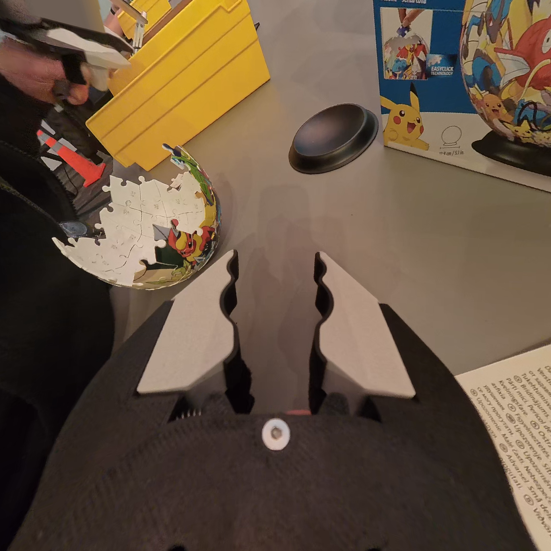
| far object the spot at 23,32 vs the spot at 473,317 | the spot at 23,32 |
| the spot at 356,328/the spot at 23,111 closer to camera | the spot at 356,328 |
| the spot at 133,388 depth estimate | 0.062 meters |
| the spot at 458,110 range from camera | 0.140 meters |
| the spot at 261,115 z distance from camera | 0.333 meters |
